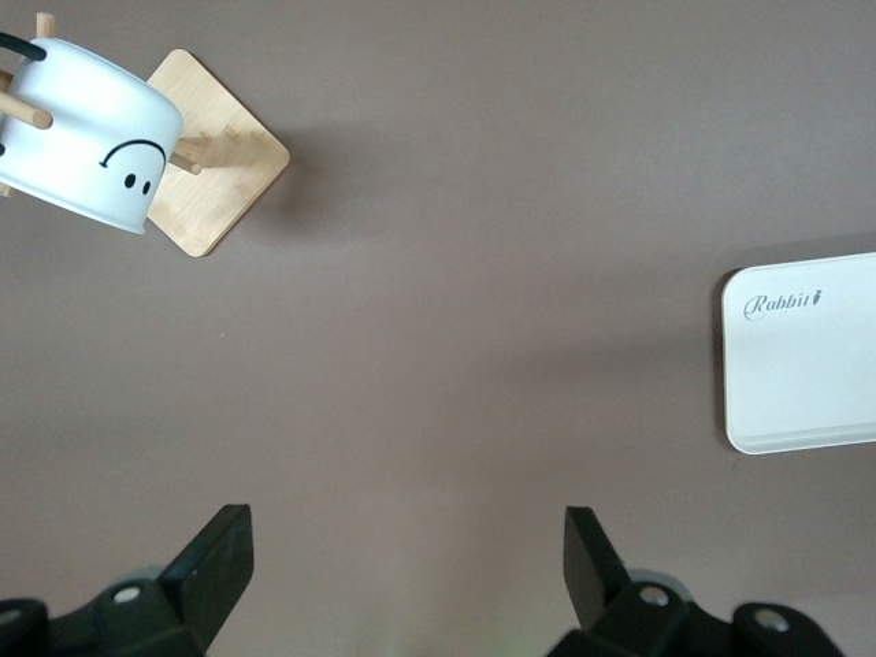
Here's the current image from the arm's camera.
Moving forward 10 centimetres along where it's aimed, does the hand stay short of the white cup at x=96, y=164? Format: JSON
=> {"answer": true}
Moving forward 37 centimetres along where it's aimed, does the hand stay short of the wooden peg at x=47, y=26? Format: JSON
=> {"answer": false}
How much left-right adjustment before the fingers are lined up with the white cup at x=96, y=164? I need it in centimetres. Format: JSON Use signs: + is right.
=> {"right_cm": -19.2}
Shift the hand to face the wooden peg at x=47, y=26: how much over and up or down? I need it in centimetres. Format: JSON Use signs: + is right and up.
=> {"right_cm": -24.4, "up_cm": 24.4}
